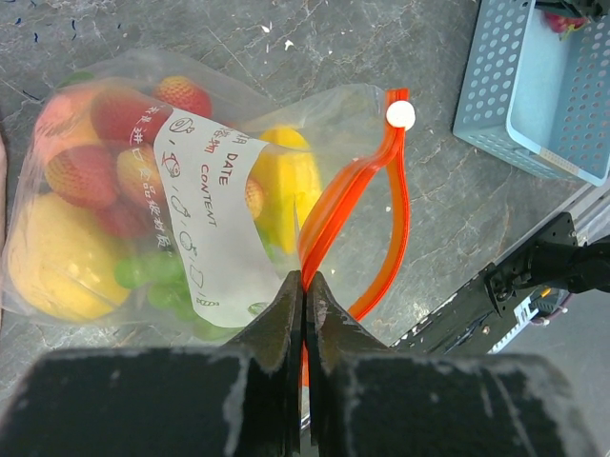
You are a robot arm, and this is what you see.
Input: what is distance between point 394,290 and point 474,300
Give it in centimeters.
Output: About 13.9 centimetres.
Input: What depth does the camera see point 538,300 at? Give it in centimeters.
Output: About 56.6 centimetres.
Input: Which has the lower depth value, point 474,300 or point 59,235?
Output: Point 59,235.
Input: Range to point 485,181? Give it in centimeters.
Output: About 49.3 centimetres.
